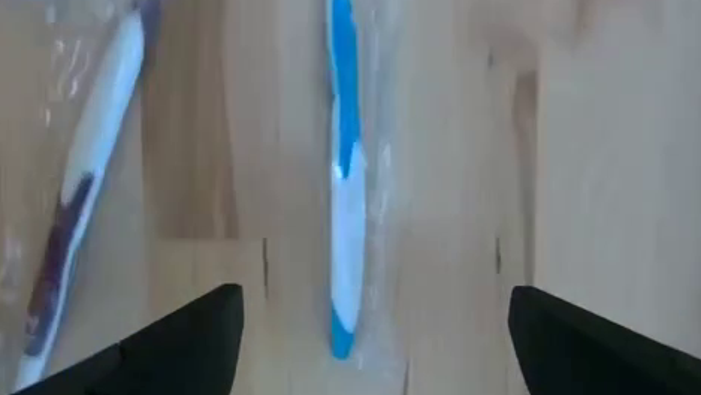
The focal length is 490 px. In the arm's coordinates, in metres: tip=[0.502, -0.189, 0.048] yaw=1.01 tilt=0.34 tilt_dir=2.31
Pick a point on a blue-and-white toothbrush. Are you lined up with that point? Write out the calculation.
Blue-and-white toothbrush: at (344, 189)
Spot straight below the gripper: (348, 273)
Offset right in the picture: about -0.001 m
Offset up in the picture: about 0.028 m
Picture right, in the arm's axes = (cos(yaw), sin(yaw)) = (cos(1.01), sin(1.01)) = (0.532, 0.847)
Picture up, in the arm's axes = (-sin(yaw), cos(yaw)) = (-0.847, 0.532)
Move = offset right * picture right + offset up * picture up = -0.001 * (0.532, 0.847) + 0.028 * (-0.847, 0.532) = (-0.024, 0.014) m
New position = tip + move = (0.502, -0.189) + (-0.024, 0.014) = (0.478, -0.175) m
Length of the move = sqrt((-0.024)^2 + 0.014^2) = 0.028 m
Lined up (within 0.02 m)? 0.028 >= 0.02, so no
